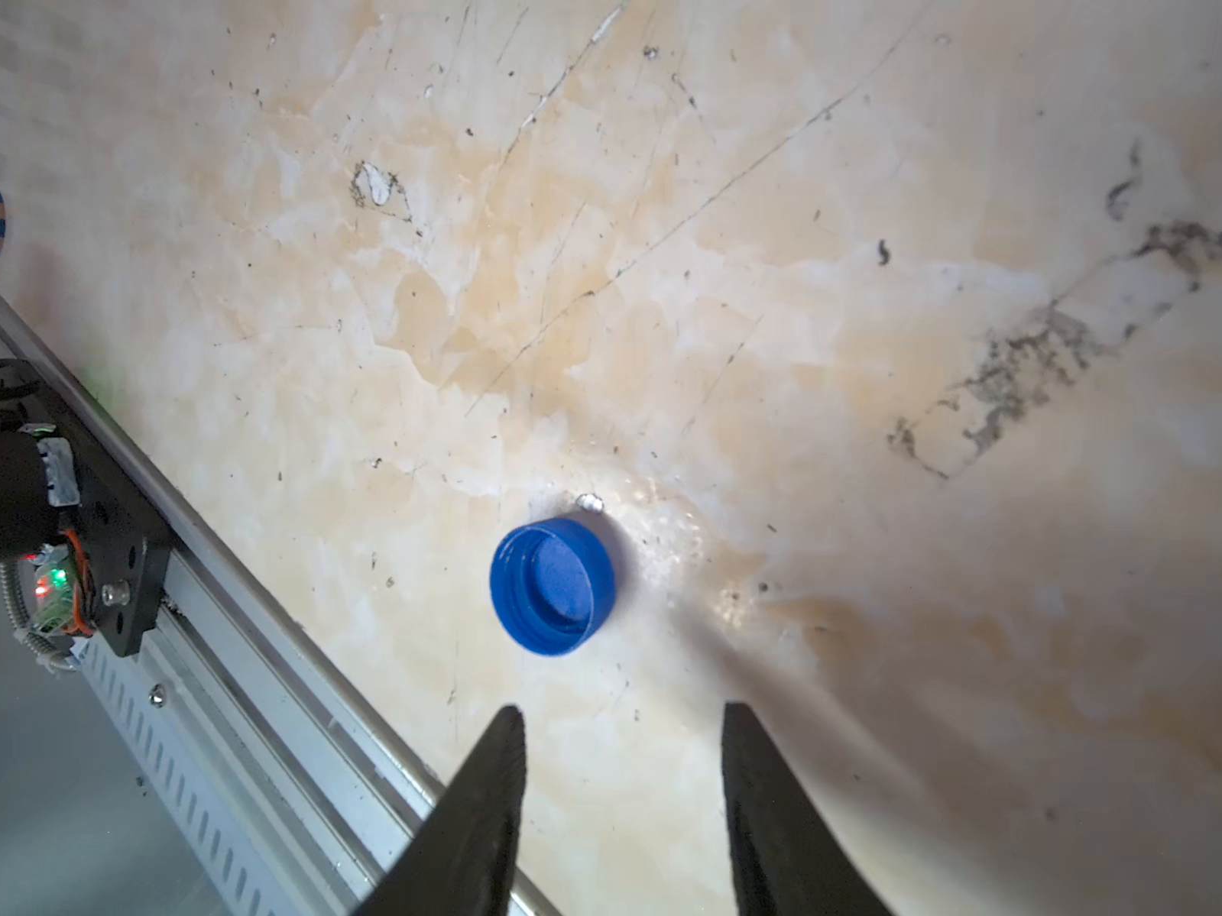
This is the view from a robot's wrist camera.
**Question:** i wonder if the blue cap is wider than 3 inches
True or false?
**Answer:** False

**Question:** How do the blue cap and the metal base rail compare, which is closer to the camera? Tell me briefly.
**Answer:** The closer one is the blue cap.

